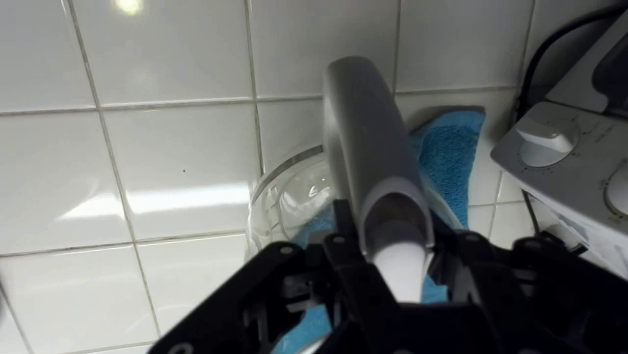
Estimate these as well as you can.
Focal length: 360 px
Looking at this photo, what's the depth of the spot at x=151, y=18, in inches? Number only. 9.5
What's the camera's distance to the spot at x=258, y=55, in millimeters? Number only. 262
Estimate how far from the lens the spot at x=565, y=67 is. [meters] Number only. 0.303
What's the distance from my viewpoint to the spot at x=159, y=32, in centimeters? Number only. 24.6
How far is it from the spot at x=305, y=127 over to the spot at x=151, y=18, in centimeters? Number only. 13.0
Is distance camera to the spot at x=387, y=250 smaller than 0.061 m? No
